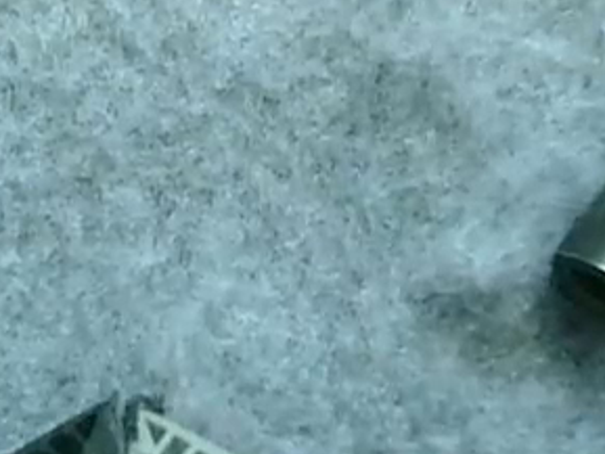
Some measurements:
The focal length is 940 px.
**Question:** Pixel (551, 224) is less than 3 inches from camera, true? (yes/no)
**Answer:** No.

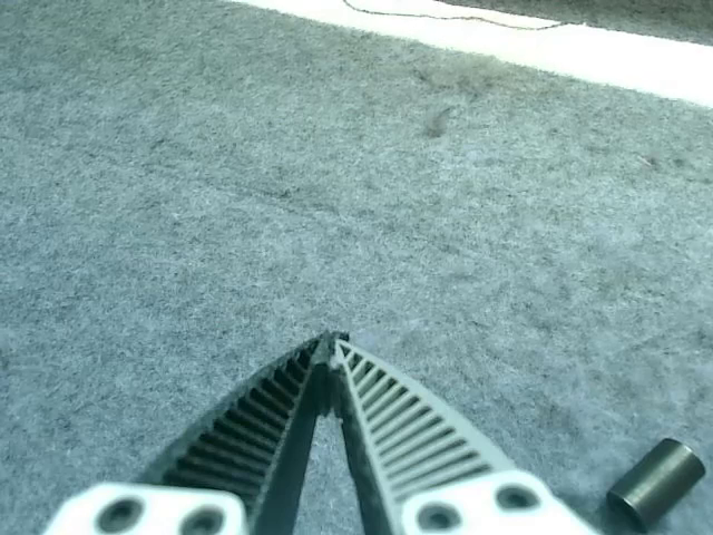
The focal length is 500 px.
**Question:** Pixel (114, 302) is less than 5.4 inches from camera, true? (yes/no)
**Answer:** No.

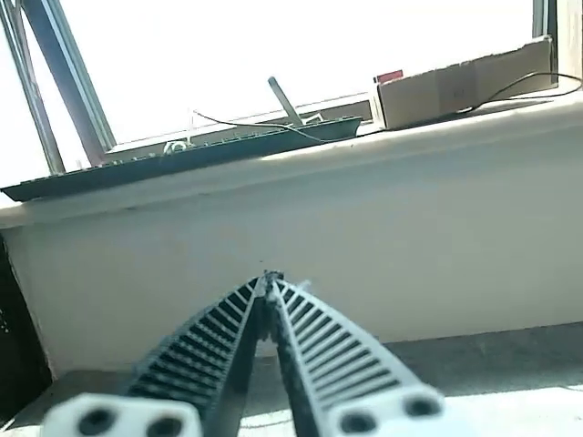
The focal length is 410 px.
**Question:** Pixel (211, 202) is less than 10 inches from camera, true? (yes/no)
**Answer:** No.

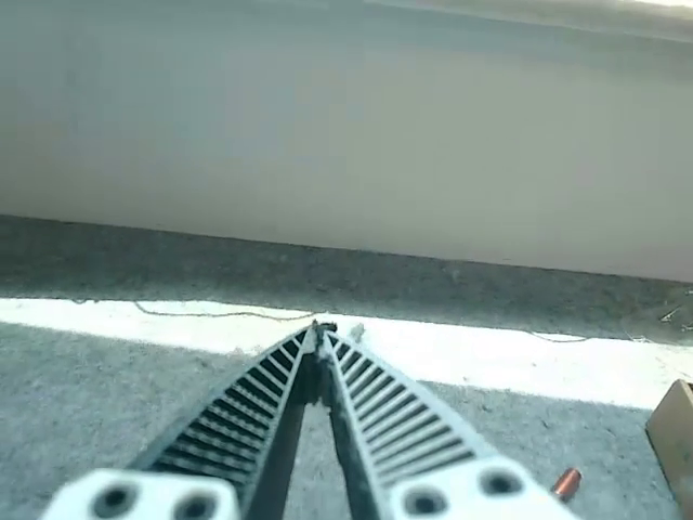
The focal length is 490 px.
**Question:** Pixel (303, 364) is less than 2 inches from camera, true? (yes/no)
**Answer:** No.

